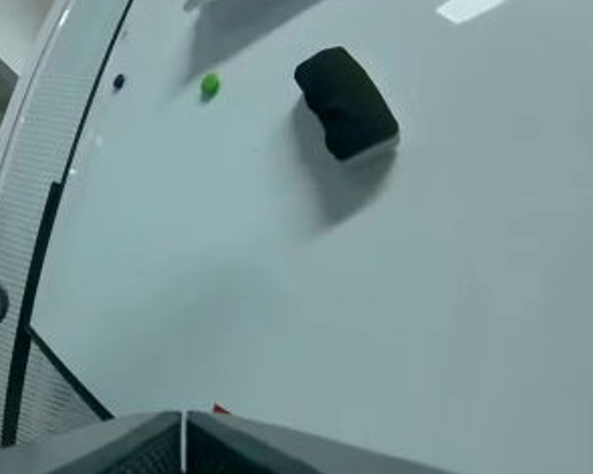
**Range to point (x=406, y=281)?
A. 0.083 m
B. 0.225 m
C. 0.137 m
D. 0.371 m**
B

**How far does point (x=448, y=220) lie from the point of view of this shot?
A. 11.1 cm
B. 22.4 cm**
B

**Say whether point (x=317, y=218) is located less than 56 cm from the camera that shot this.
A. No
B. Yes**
B

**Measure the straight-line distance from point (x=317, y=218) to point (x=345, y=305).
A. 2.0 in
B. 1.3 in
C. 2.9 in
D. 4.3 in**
C

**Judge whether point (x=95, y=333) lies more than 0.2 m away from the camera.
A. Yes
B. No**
A

